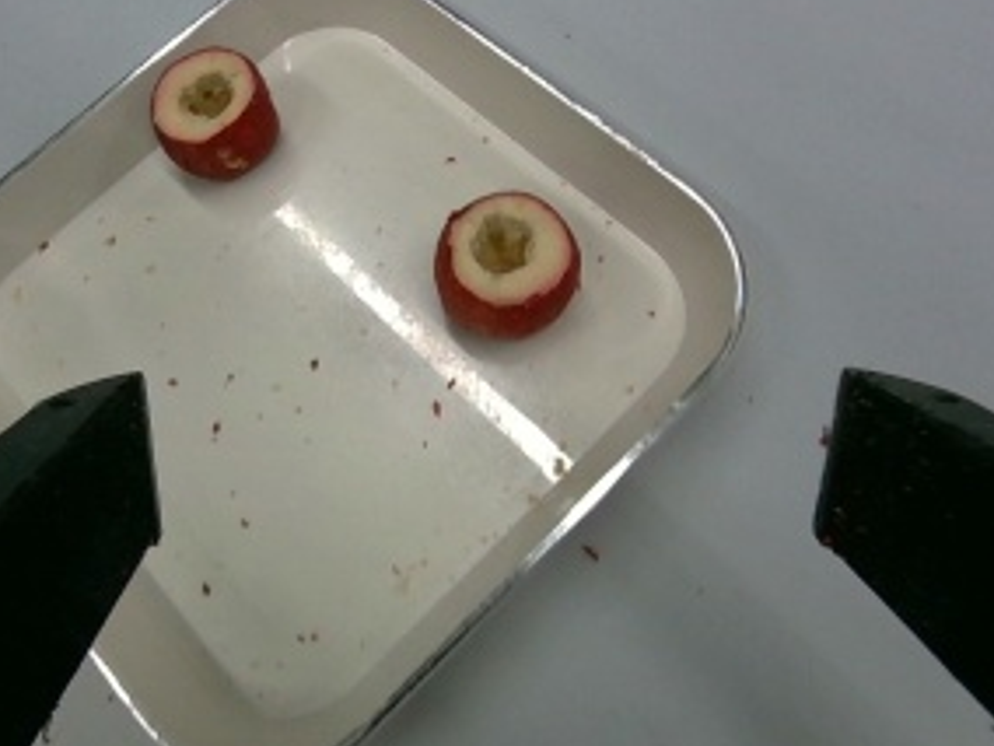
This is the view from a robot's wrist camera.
The tray seen at (386, 450) is where the cored red fruit slice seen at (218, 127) has to end up. Which way does it move, left or right? Answer: Right
Considering the gripper fingers open to 0.01 m, is the cored red fruit slice too wide to fit between them? (yes/no) Answer: Yes
Down or up: in the picture, where is the tray seen at (386, 450) compared with the cored red fruit slice? Answer: Down
